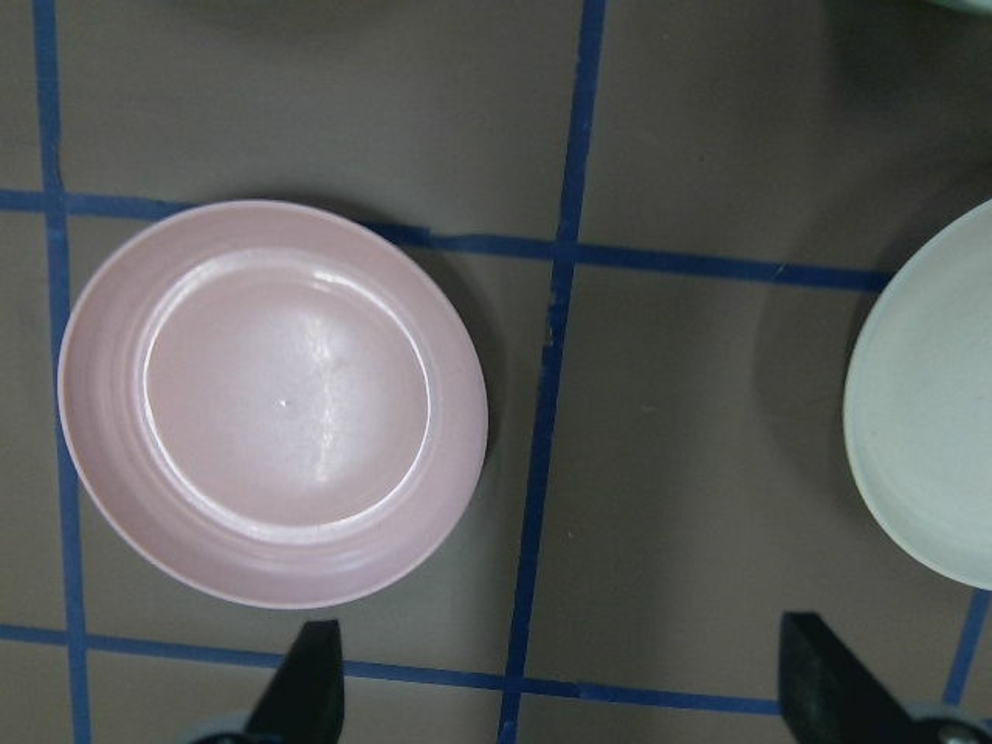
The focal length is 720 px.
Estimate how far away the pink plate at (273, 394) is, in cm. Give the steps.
Real size ≈ 20.2 cm
Edge pixels: (59, 404), (484, 404)
Size in pixels = 484 - 59 = 425 px
Depth = focal length * real size / size in pixels = 720 * 20.2 / 425 = 34.2 cm
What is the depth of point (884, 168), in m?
0.328
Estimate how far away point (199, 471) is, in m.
0.370
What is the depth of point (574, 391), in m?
0.359
